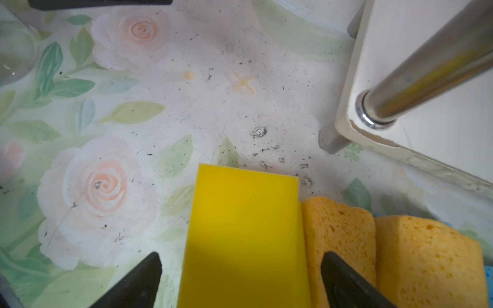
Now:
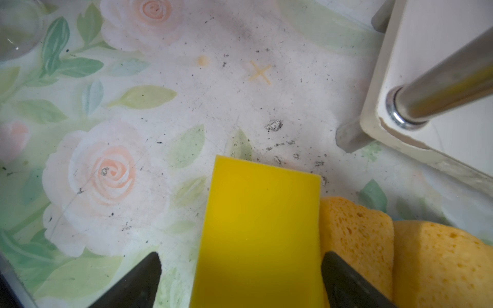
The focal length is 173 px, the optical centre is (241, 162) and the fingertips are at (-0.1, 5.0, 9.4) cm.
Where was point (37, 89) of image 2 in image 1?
[32, 111]
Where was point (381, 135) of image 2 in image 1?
[355, 136]
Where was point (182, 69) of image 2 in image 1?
[169, 84]
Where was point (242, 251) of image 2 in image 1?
[226, 252]
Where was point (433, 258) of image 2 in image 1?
[412, 250]
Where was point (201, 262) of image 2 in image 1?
[187, 263]
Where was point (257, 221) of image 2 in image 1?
[240, 223]
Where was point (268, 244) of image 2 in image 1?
[251, 244]
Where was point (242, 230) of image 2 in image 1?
[225, 232]
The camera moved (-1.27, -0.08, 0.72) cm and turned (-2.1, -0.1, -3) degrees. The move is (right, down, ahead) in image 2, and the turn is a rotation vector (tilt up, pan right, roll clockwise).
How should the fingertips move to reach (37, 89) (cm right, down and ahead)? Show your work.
In image 1: (32, 111)
Lens distortion: small
Corrected for the turn = (32, 111) rotated by (2.1, 0.1, 3) degrees = (33, 93)
Disparity in x = 33 − 37 = -4 px, too small to triangulate
Estimated depth ≈ 16.8 cm
Right of the camera ≈ -19.8 cm
Down from the camera ≈ -6.7 cm
Offset = (right, down, depth) − fingertips = (-19.8, -6.7, 16.8) − (-0.1, 5.0, 9.4) = (-19.7, -11.7, 7.4) cm
Would the fingertips close on that exact spot? no
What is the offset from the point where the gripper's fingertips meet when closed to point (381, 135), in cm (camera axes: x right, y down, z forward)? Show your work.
In image 1: (355, 136)
Lens distortion: small
Corrected for the turn = (355, 136) rotated by (2.1, 0.1, 3) degrees = (357, 136)
Disparity in x = 357 − 381 = -24 px
Pixels from centre = 357 − 241 = 116 px
Depth = (focal length × move right − pixels from centre × move ahead) ÷ disparity = (173 × (-1.27) − 116 × 0.72) ÷ (-24) = (-219.71 − 83.52) ÷ (-24) = -303.23 ÷ (-24) = 12.6 cm
Right of the camera = (x − centre x) × depth ÷ focal length = (381 − 241) × 12.6 ÷ 173 = 10.2 cm
Down from the camera = (y − centre y) × depth ÷ focal length = (135 − 162) × 12.6 ÷ 173 = -2.0 cm
Offset = (right, down, depth) − fingertips = (10.2, -2.0, 12.6) − (-0.1, 5.0, 9.4) = (10.3, -7.0, 3.2) cm
Would the fingertips close on that exact spot? no
